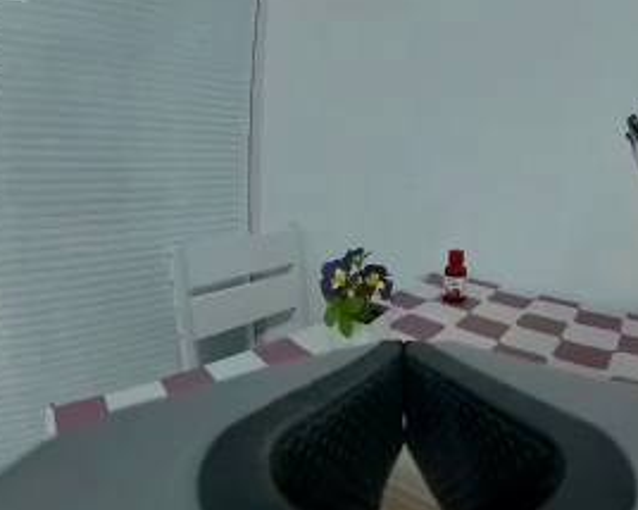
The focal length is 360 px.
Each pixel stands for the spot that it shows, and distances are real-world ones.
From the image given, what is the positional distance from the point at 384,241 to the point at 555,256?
46.0 centimetres

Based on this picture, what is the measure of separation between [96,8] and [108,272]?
573mm

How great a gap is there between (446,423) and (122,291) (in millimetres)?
892

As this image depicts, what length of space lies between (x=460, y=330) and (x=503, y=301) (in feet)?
0.519

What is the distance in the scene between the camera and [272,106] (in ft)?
3.028

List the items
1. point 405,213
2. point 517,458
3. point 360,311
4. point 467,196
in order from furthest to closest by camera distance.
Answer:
1. point 405,213
2. point 467,196
3. point 360,311
4. point 517,458

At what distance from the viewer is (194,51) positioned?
0.781 meters

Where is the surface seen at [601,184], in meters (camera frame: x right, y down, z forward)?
(0.528, -0.112, 0.538)

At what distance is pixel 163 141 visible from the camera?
0.808 meters

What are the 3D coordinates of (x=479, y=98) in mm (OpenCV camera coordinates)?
(349, -340, 685)

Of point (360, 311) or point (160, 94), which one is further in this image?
point (160, 94)

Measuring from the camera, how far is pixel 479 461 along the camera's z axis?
0.078 meters

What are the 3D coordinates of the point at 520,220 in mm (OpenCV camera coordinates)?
(423, -61, 684)

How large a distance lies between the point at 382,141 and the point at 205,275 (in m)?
0.560

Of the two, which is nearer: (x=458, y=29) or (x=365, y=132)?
(x=458, y=29)

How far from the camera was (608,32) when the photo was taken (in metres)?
0.445

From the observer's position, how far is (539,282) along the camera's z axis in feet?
2.228

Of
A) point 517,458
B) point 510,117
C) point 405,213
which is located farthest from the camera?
point 405,213

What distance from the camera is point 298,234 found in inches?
41.47

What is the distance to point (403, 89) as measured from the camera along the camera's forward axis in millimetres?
833

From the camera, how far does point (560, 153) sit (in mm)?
584

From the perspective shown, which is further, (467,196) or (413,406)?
(467,196)

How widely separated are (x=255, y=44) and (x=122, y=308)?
733mm
